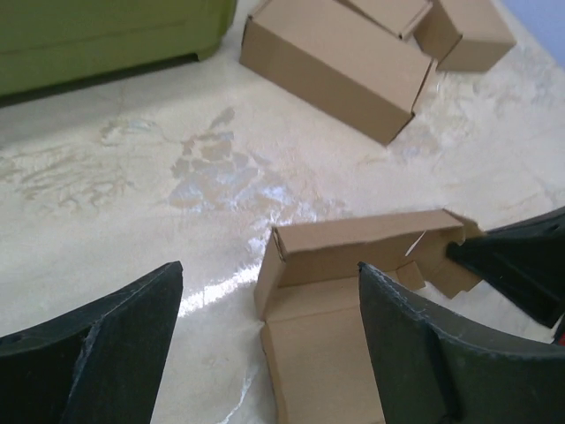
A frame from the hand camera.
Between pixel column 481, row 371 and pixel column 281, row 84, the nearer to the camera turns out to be pixel column 481, row 371.
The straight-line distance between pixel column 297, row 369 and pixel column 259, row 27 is 296 millimetres.
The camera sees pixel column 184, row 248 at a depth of 265 millimetres.
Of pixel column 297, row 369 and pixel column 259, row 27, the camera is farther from pixel column 259, row 27.
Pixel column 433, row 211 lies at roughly 245 millimetres from the camera.
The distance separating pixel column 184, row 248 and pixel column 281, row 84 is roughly 198 millimetres.
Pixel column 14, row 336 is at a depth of 76 millimetres.
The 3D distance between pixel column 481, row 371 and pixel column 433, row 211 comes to 203 millimetres.
